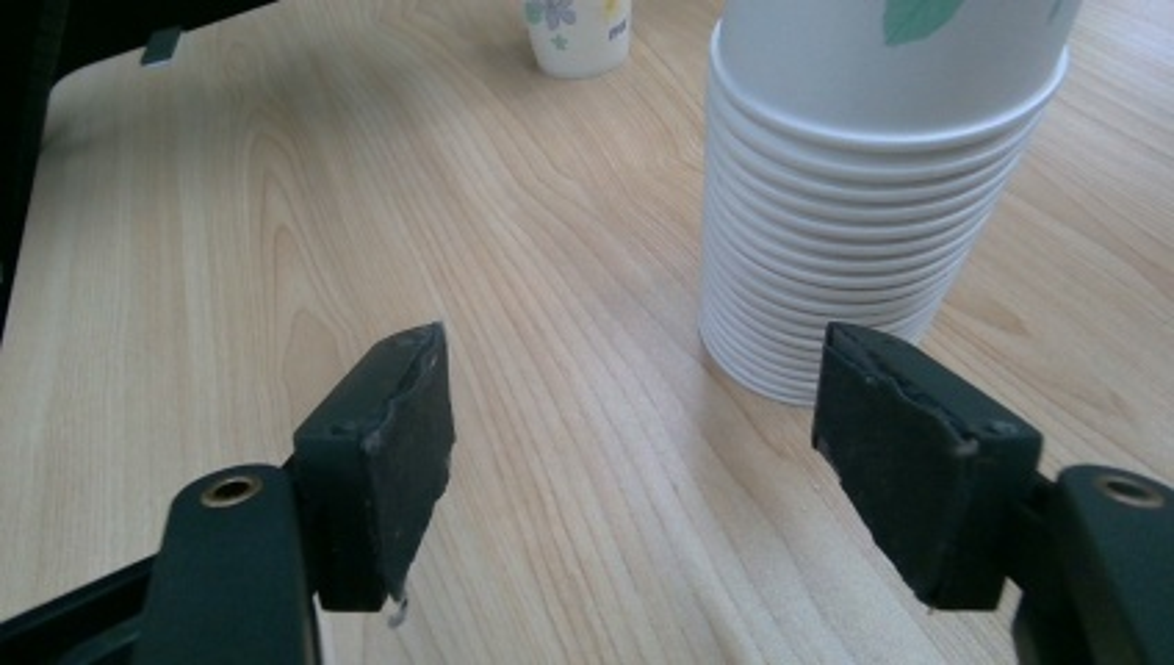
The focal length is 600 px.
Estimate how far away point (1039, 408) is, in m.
0.182
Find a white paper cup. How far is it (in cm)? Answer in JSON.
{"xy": [580, 29], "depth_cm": 29.9}
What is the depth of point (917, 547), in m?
0.074
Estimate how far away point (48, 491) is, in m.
0.211
